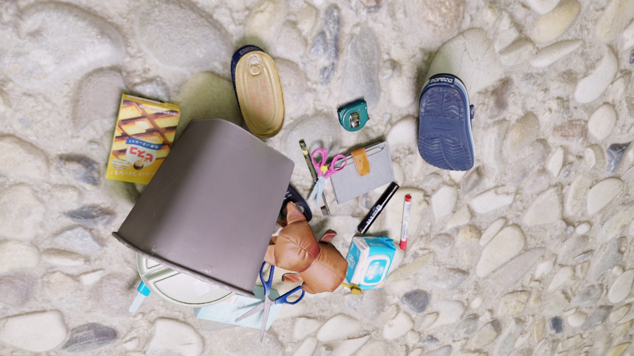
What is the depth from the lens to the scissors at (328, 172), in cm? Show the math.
Edge pixels: (326, 149), (308, 203)
Actual span parallel to the image plane ≈ 10.9 cm
Apparent span = √((326 - 308)² + (203 - 149)²) = 57 px
Focal length ≈ 450 px
Distance from the camera = focal length × actual span / apparent span = 450 × 10.9 / 57 = 86.1 cm
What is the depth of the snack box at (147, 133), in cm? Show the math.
Edge pixels: (152, 99), (133, 183)
Actual span parallel to the image plane ≈ 13.7 cm
Apparent span = √((152 - 133)² + (183 - 99)²) = 86 px
Distance from the camera = focal length × actual span / apparent span = 450 × 13.7 / 86 = 71.7 cm
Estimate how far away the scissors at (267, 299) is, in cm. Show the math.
Edge pixels: (301, 285), (260, 341)
Actual span parallel to the image plane ≈ 14.4 cm
Apparent span = √((301 - 260)² + (341 - 285)²) = 69 px
Distance from the camera = focal length × actual span / apparent span = 450 × 14.4 / 69 = 93.9 cm
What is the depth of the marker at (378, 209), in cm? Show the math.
Edge pixels: (396, 182), (359, 232)
Actual span parallel to the image plane ≈ 13.3 cm
Apparent span = √((396 - 359)² + (232 - 182)²) = 62 px
Distance from the camera = focal length × actual span / apparent span = 450 × 13.3 / 62 = 96.5 cm
